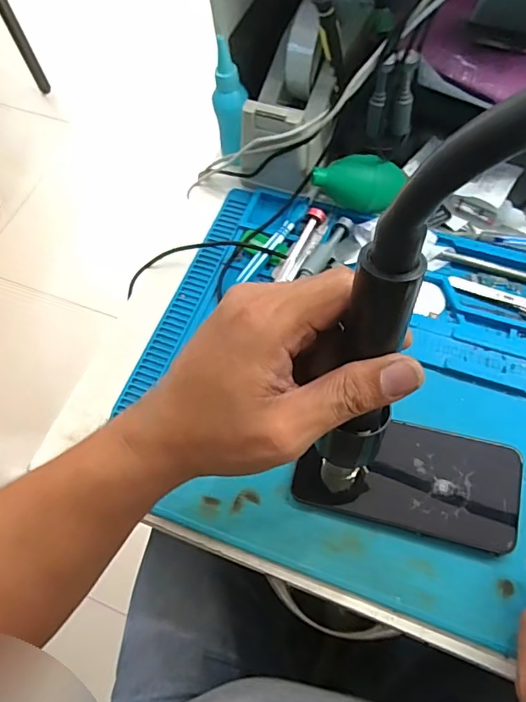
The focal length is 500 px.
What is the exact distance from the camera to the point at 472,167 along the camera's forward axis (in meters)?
0.158

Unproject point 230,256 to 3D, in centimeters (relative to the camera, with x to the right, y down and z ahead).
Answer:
(-3.0, -9.0, 47.7)

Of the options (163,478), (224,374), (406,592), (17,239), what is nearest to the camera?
(224,374)

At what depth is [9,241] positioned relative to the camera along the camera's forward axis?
155.3 cm

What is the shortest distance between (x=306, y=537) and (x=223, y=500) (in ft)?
0.222

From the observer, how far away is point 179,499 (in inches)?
14.92

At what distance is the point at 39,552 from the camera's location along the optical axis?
269 millimetres

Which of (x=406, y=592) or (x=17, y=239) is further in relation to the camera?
(x=17, y=239)

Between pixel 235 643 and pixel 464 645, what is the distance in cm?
26.0

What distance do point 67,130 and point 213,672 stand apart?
6.041 feet

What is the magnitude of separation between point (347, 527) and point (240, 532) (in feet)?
0.260

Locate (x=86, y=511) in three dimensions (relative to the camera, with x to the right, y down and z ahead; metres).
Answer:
(-0.092, 0.084, 0.265)

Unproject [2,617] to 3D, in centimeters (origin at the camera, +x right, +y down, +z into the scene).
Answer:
(-14.4, 14.8, 28.1)

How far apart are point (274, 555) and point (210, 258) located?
10.71 inches

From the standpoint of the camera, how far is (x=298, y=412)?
218 millimetres

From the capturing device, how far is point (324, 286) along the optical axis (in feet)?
0.742

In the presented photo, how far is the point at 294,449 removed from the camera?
0.219m

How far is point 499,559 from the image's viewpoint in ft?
1.129

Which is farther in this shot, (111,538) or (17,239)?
(17,239)

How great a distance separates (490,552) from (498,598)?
29mm

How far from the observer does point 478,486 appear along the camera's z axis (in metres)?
0.355

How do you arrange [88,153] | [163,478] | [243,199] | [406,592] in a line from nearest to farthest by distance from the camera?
[163,478], [406,592], [243,199], [88,153]
